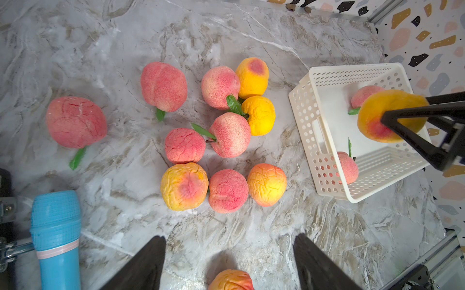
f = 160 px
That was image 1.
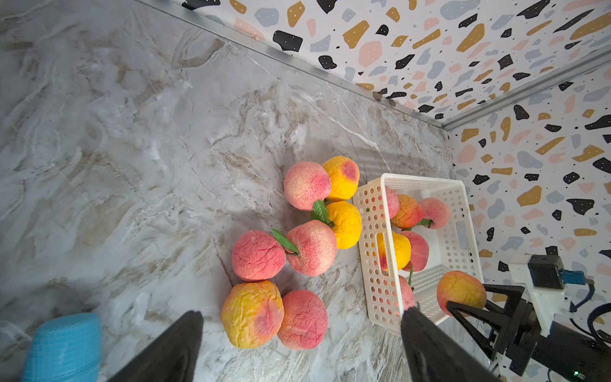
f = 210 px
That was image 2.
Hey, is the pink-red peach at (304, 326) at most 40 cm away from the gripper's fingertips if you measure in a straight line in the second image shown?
Yes
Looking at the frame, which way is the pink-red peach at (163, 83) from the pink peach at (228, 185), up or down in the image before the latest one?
Up
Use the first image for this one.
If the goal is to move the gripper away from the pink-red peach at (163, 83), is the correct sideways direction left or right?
Right
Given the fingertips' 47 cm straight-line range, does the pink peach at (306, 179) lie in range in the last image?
Yes
